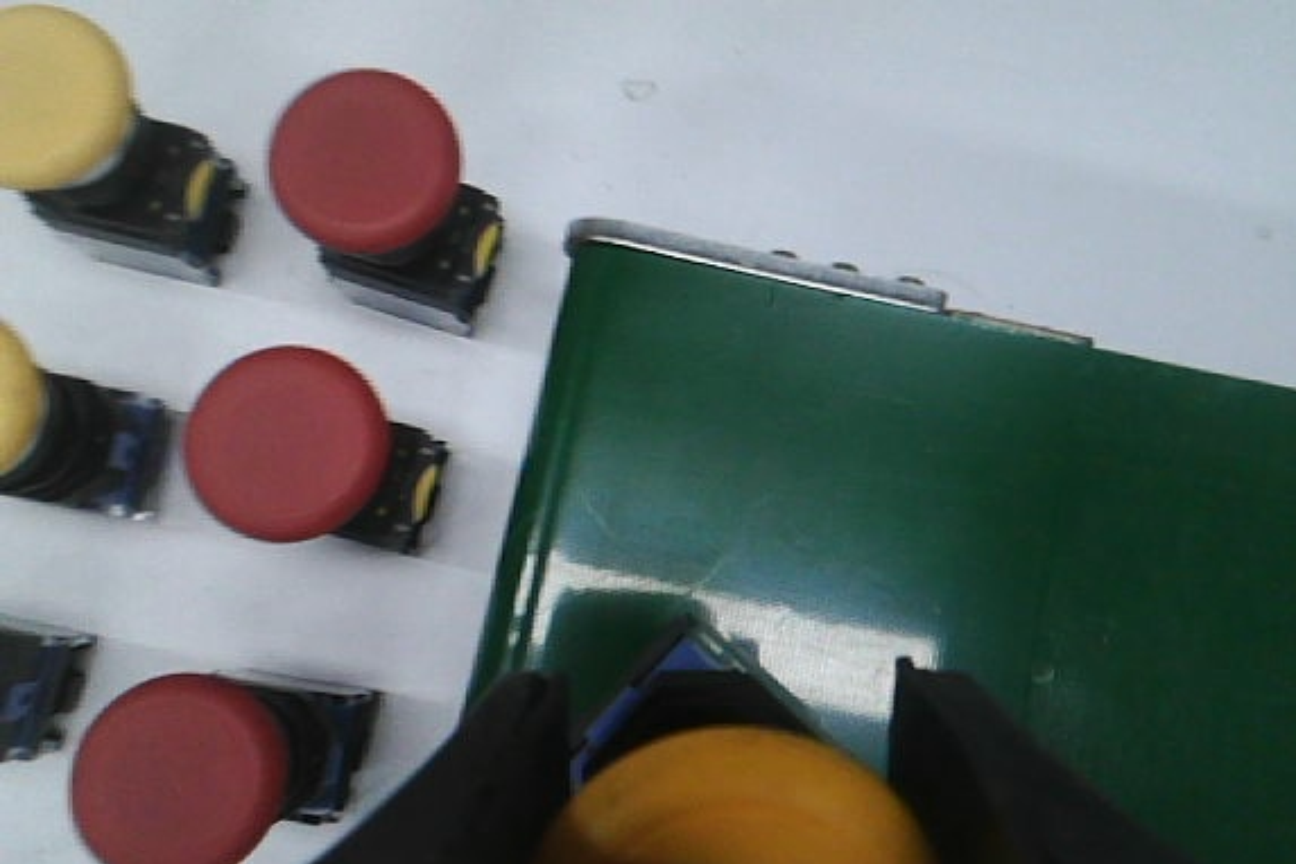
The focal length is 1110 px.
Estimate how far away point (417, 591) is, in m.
0.28
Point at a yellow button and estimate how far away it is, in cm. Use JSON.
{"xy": [68, 111], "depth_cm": 21.8}
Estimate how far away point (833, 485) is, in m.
0.23
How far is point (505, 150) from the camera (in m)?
0.30
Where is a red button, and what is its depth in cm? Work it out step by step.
Pixel: (365, 145)
Endpoints: (270, 162), (460, 162)
Apparent size = 460 − 270 = 190 px
True size ≈ 3.7 cm
Depth = focal length × true size ÷ apparent size = 1110 × 3.7 ÷ 190 = 21.6 cm
